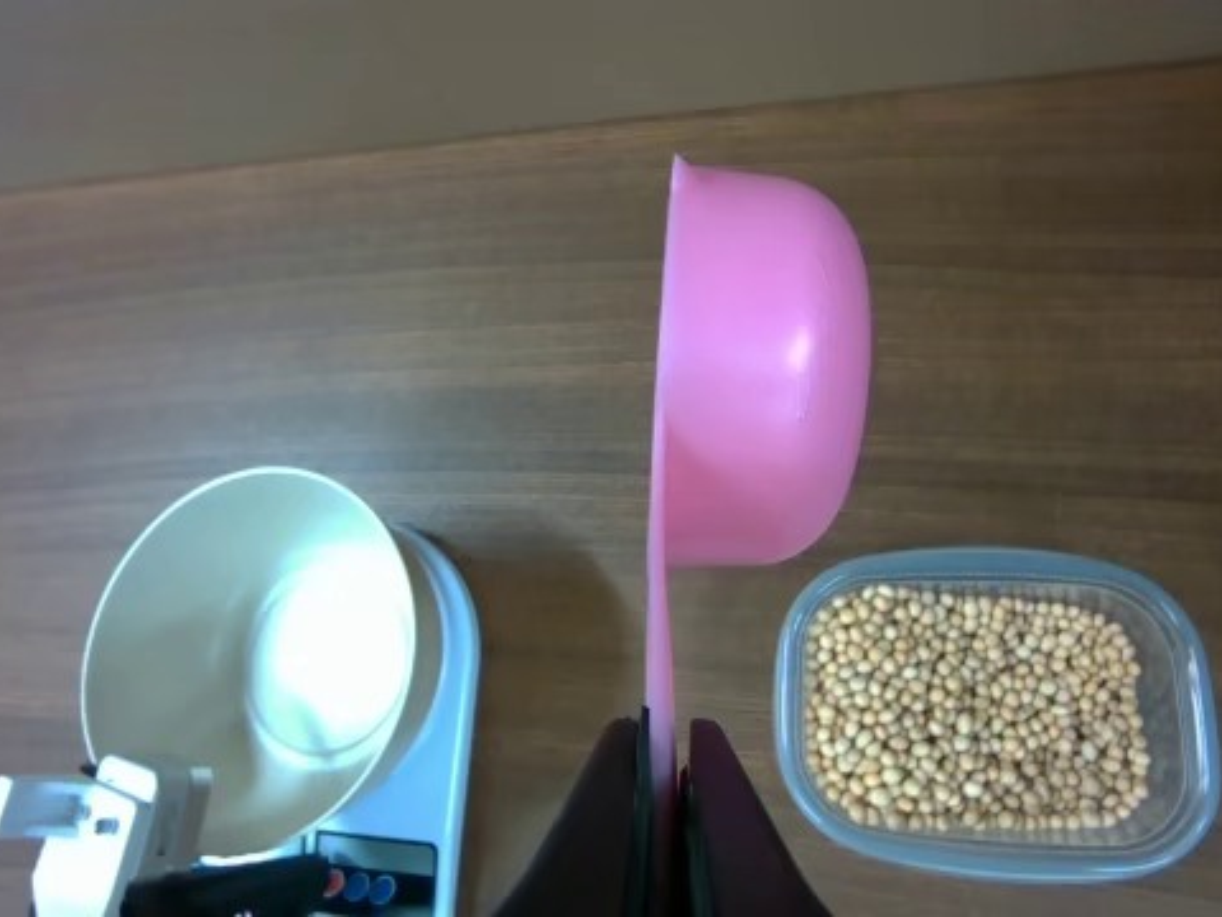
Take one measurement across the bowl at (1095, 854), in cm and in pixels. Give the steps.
Physical span ≈ 15.9 cm
Opposite edges: (775, 715), (1213, 715)
Apparent span = 1213 − 775 = 438 px
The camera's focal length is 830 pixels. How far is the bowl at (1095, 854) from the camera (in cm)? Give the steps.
Distance from the camera = focal length × physical span ÷ apparent span = 830 × 15.9 ÷ 438 = 30.1 cm
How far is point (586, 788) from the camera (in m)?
0.074
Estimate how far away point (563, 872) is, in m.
0.061
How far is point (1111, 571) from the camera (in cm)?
31.8
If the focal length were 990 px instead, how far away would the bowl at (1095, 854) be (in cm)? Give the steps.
Distance from the camera = focal length × physical span ÷ apparent span = 990 × 15.9 ÷ 438 = 35.9 cm
